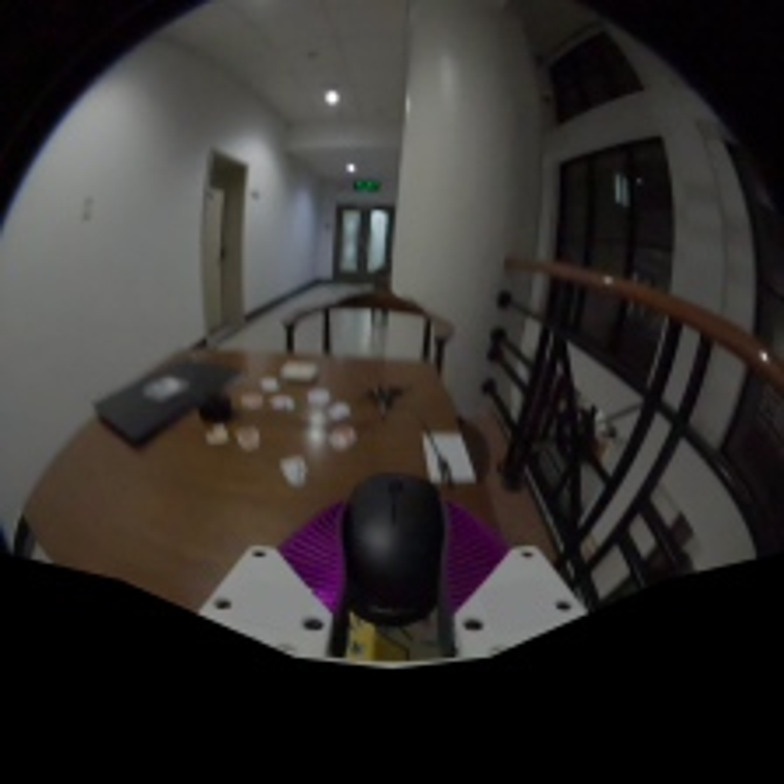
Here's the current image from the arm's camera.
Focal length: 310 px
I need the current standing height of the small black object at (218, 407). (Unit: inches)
Approximately 1.3 inches.
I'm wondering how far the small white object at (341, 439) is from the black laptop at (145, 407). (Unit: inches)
Approximately 14.9 inches.
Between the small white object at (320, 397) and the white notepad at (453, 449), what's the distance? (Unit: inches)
Approximately 10.1 inches.
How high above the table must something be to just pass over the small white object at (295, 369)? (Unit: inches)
Approximately 0.9 inches.
